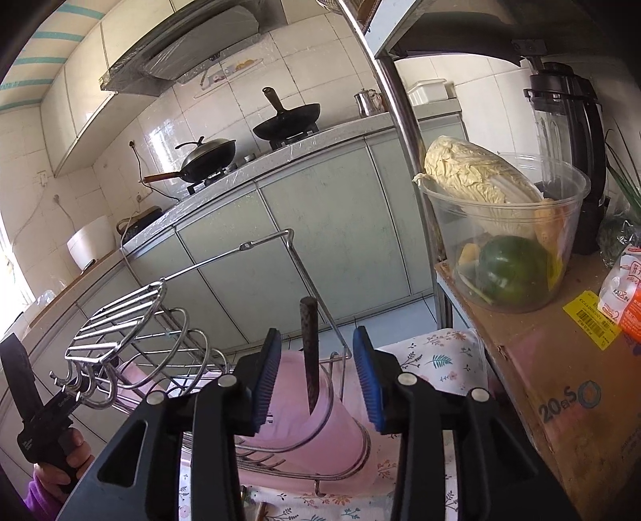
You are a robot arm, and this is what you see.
**depth of the surface at [278, 179]
Options: 775 millimetres | 406 millimetres**
775 millimetres

**Which is nearer in depth, the surface at [393, 315] or the surface at [460, 272]?
Options: the surface at [460, 272] | the surface at [393, 315]**
the surface at [460, 272]

**Is the surface at [182, 97] further back in the scene than the surface at [284, 227]?
Options: No | Yes**
Yes

**What's the z-distance of the surface at [390, 311] from the camera?
Options: 1662 millimetres | 1055 millimetres | 2617 millimetres | 670 millimetres**
1055 millimetres

**the depth at the surface at [307, 288]?
Options: 566 millimetres | 986 millimetres**
986 millimetres

